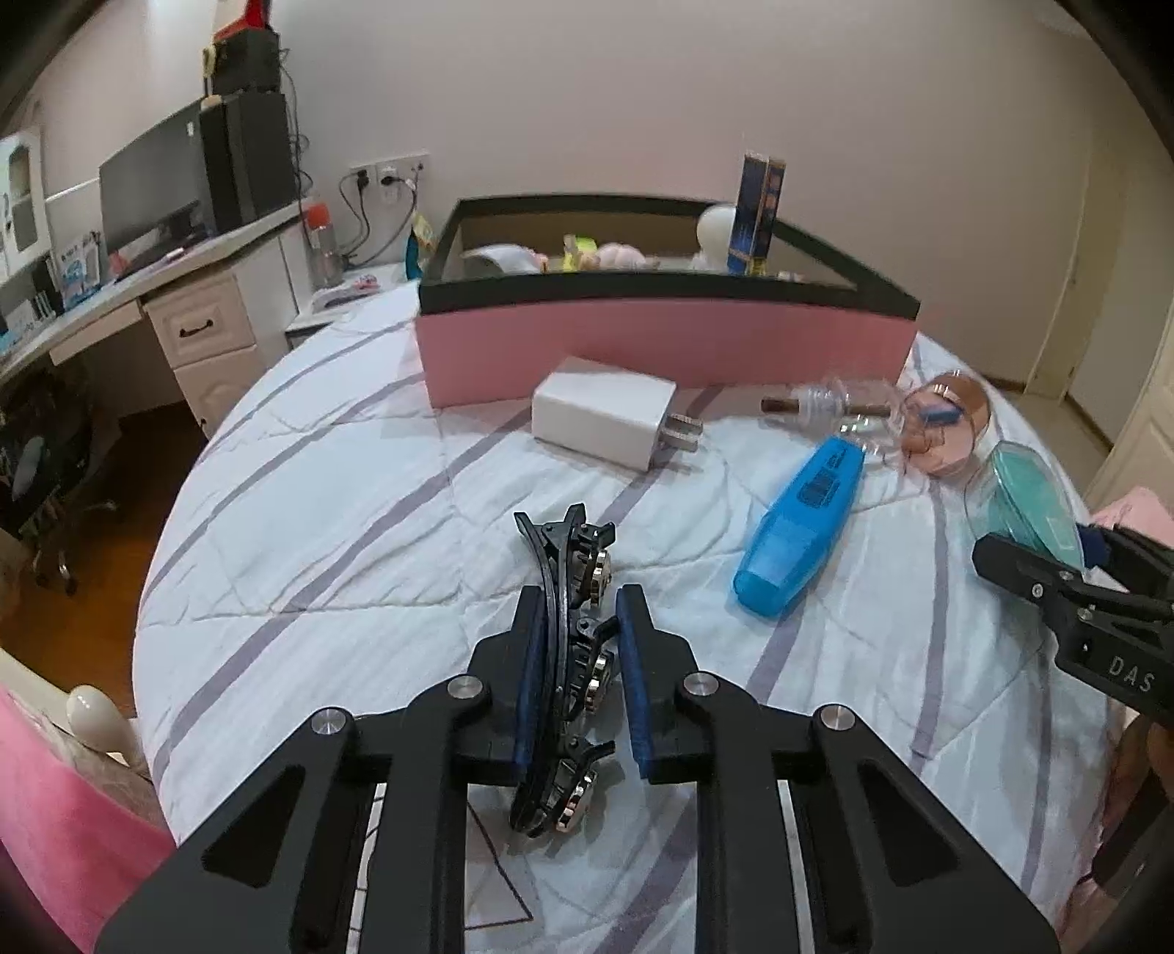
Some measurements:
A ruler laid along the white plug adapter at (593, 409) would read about 6.9 cm.
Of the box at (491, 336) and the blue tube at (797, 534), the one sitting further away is the box.
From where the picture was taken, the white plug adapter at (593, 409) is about 16.3 cm away.
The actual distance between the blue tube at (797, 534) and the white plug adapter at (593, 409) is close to 8.3 cm.
